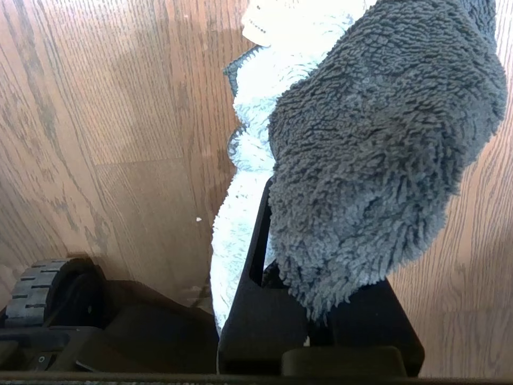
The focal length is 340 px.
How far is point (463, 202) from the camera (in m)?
0.506
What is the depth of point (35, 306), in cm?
41.9
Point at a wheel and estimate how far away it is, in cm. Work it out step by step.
Position in the image: (45, 279)
Opposite edges: (26, 269), (59, 306)
Size in the image = √((59 - 26)² + (306 - 269)²) = 50 px
Real size ≈ 6.6 cm
Depth = focal length · real size / size in the image = 340 · 6.6 / 50 = 44.9 cm
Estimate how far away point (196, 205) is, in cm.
50.1
